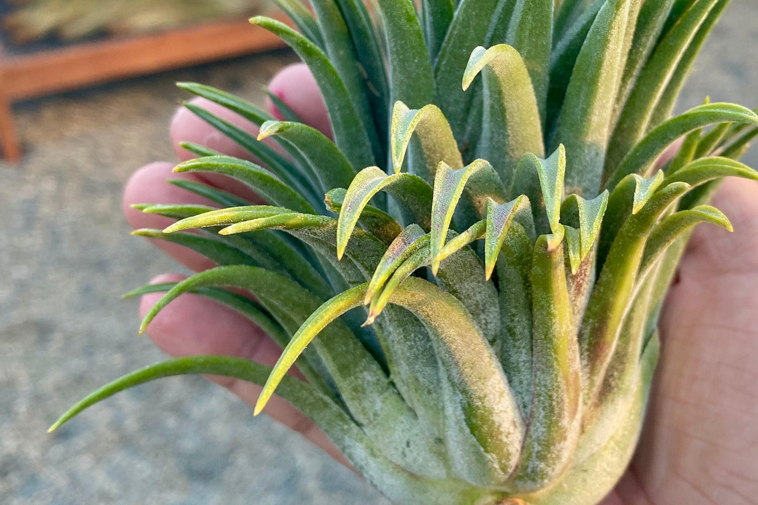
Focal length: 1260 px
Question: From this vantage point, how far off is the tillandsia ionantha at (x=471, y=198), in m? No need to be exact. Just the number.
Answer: 0.21

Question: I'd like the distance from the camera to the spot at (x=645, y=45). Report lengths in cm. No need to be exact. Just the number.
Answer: 21

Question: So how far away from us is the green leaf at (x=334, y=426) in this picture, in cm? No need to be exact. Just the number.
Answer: 23

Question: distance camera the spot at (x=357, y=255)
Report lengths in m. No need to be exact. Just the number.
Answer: 0.20

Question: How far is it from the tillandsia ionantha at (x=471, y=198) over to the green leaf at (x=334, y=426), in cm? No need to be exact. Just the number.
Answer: 5

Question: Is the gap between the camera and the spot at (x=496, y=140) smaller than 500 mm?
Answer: yes

